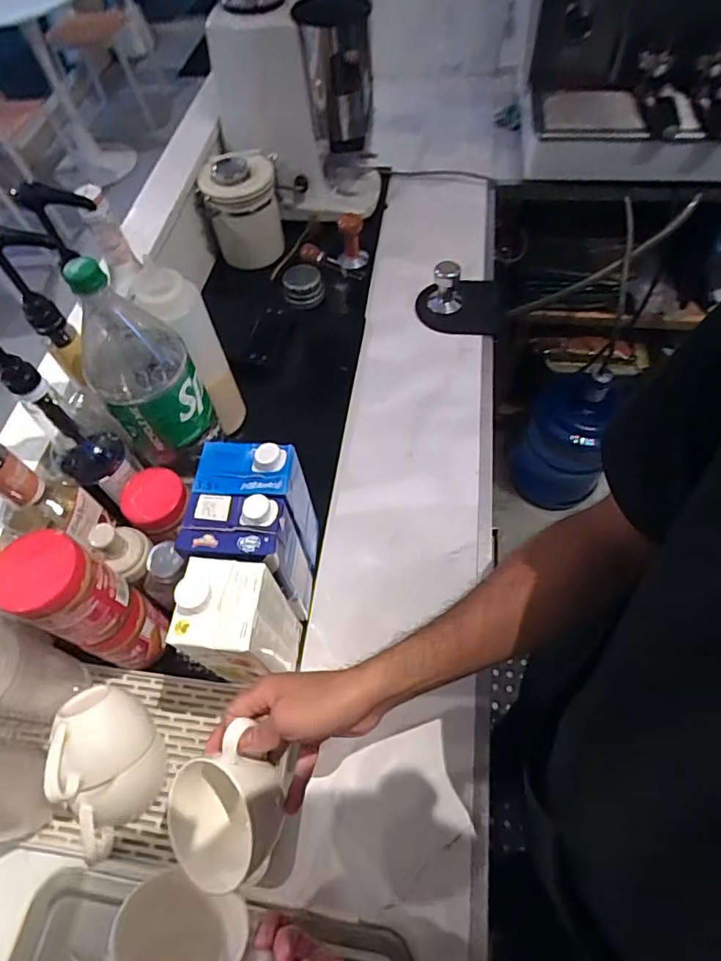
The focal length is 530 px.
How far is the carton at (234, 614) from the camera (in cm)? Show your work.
Edges: (169, 625), (302, 625)
Actual size ≈ 13.5 cm
Apparent size = 302 - 169 = 133 px
Distance = focal length × actual size / apparent size = 530 × 13.5 / 133 = 53.8 cm
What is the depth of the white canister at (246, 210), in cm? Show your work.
Edges: (232, 152), (249, 271)
Actual size ≈ 21.1 cm
Apparent size = √((249 - 232)² + (271 - 152)²) = 120 px
Distance = focal length × actual size / apparent size = 530 × 21.1 / 120 = 93.2 cm
